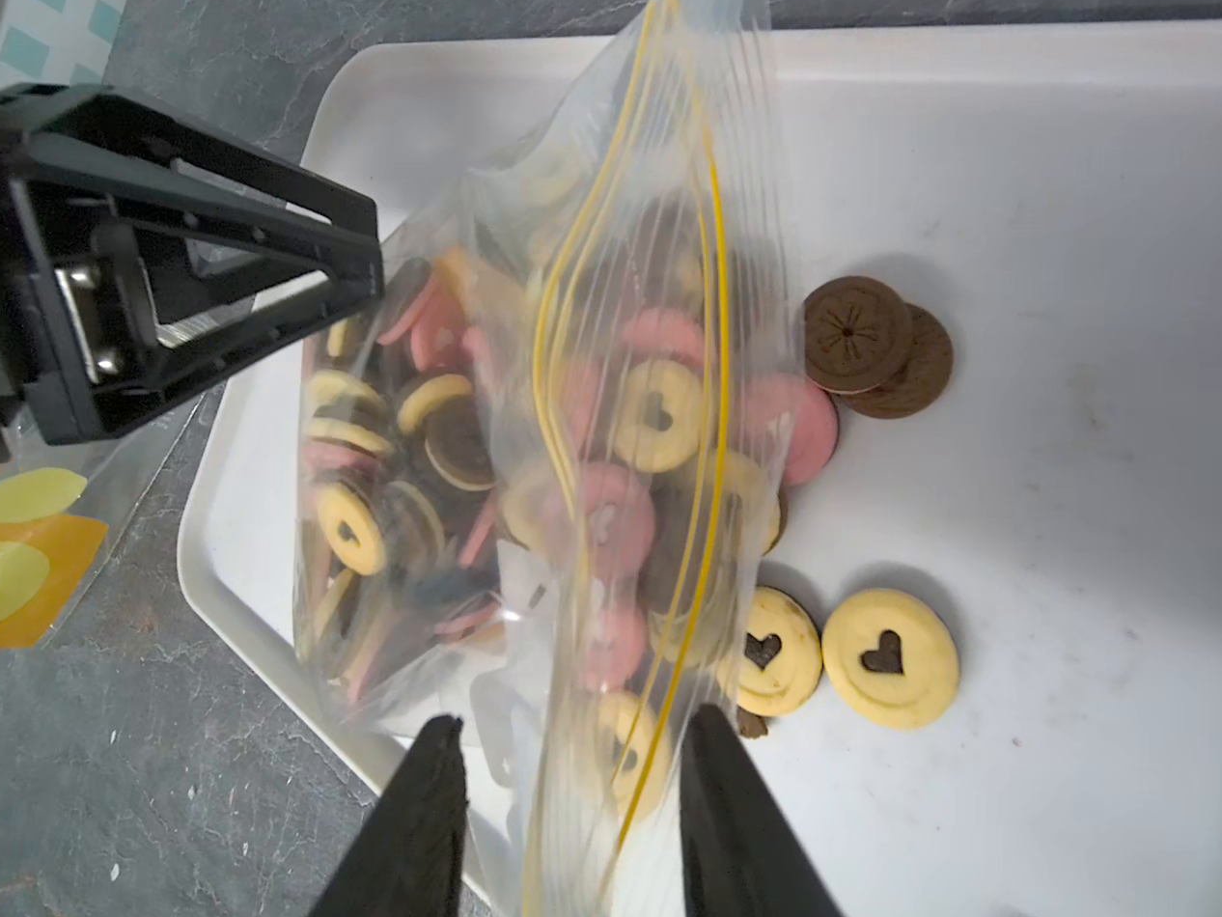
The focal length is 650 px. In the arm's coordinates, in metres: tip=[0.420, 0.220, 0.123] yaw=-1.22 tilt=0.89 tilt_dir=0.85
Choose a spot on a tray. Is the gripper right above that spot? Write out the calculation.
Tray: at (1135, 506)
Spot straight below the gripper: (567, 767)
Gap right in the picture ≈ 0.089 m
Gap up in the picture ≈ 0.043 m
Picture right, in the arm's axes = (cos(yaw), sin(yaw)) = (cos(-1.22), sin(-1.22)) = (0.344, -0.939)
Picture up, in the arm's axes = (-sin(yaw), cos(yaw)) = (0.939, 0.344)
Move = gap right * picture right + gap up * picture up = 0.089 * (0.344, -0.939) + 0.043 * (0.939, 0.344) = (0.071, -0.069) m
Goal = tip + move = (0.420, 0.220) + (0.071, -0.069) = (0.491, 0.151) m
Length of the move = sqrt(0.071^2 + (-0.069)^2) = 0.099 m
Lined up (within 0.02 m)? 0.099 >= 0.02, so no
